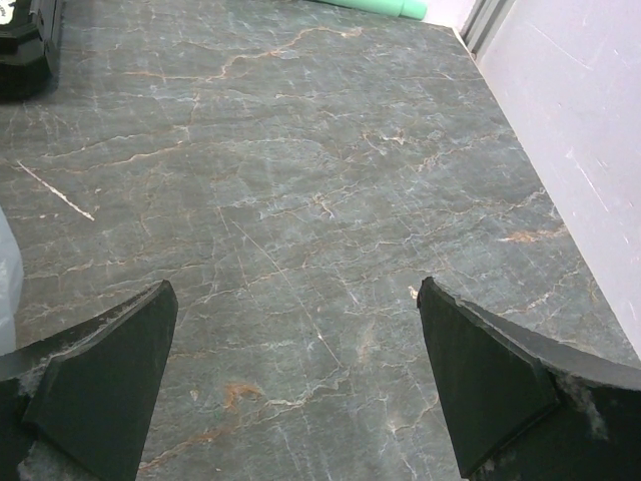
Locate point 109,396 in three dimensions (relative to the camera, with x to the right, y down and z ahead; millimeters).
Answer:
(-48, 35, 96)

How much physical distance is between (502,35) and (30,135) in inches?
19.56

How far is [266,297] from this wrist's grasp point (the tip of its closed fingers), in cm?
10.2

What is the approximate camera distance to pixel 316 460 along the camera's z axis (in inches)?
7.96

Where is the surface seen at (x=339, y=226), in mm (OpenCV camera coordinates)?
(12, -9, 293)

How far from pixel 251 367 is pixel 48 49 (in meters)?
0.259

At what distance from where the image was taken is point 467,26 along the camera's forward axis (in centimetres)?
54.5

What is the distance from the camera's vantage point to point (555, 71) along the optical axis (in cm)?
43.0

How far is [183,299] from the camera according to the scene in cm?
23.4

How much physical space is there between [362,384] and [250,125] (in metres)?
0.209

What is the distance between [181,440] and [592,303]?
281 millimetres

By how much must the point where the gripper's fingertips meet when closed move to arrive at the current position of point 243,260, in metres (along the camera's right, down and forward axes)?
(-0.038, -0.005, 0.110)

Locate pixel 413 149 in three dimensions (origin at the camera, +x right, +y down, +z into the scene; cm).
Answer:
(7.7, -7.5, 36.5)

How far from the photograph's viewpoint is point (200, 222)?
10.54 inches

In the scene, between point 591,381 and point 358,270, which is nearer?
point 591,381

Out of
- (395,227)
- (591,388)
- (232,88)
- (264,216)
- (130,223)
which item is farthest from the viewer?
(232,88)

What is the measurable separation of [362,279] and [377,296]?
0.014 metres

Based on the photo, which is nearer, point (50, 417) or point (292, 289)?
point (50, 417)

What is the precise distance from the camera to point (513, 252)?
31.9 cm

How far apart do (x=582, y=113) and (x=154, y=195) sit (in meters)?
0.373

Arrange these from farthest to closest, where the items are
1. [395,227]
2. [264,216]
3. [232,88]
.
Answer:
[232,88], [395,227], [264,216]

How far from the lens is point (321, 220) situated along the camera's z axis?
29.2 centimetres

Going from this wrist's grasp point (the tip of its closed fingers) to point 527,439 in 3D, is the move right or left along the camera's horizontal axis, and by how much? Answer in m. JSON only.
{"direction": "right", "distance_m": 0.047}

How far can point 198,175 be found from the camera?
0.291 metres

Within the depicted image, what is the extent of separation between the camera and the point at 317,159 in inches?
12.93

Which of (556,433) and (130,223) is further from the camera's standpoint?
(130,223)

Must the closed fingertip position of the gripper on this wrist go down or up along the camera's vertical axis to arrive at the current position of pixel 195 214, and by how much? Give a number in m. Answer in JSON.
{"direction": "up", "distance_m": 0.033}
